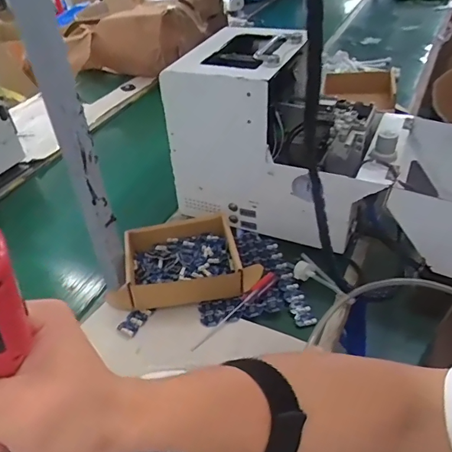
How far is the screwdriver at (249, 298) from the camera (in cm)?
61.9
